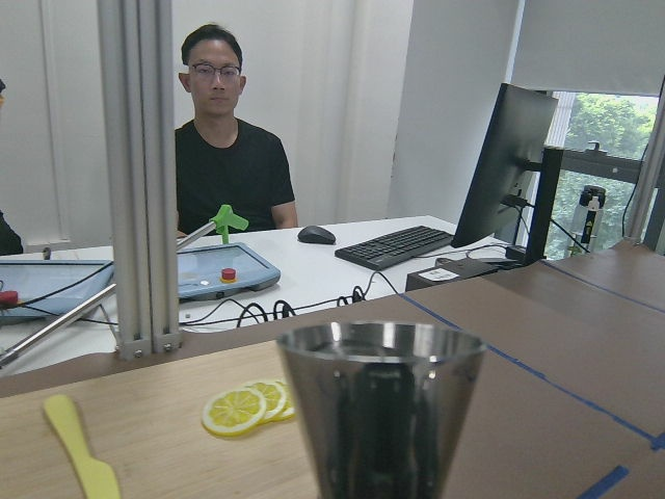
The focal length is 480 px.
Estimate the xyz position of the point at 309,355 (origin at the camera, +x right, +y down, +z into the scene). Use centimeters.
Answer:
(-0.5, 2.0, 9.5)

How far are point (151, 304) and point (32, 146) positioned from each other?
76.90 inches

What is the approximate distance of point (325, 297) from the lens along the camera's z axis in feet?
3.305

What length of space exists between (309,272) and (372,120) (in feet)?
4.960

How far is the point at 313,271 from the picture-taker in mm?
1144

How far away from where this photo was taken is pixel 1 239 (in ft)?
3.716

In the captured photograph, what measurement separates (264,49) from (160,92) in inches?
88.24

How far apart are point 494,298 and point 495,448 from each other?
391mm

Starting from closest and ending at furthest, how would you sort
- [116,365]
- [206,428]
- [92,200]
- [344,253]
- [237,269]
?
[206,428], [116,365], [237,269], [344,253], [92,200]

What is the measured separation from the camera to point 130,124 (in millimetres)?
463

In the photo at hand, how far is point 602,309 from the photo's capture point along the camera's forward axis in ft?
2.688

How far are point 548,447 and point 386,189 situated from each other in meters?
2.054

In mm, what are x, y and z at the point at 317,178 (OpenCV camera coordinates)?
(-91, -429, 2808)

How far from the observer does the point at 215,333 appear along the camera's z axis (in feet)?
1.993

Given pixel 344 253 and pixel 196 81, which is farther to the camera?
pixel 196 81

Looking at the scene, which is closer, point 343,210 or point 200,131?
point 200,131

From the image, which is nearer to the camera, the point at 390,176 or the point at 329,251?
the point at 329,251

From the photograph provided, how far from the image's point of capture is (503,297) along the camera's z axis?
2.714ft

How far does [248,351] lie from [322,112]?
2.277 m

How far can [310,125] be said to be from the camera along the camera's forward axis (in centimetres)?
274.0

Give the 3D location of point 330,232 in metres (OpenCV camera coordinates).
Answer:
(-0.007, -0.060, 1.462)

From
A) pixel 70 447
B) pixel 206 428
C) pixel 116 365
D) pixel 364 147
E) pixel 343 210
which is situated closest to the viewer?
pixel 70 447

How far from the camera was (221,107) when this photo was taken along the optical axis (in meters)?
1.466
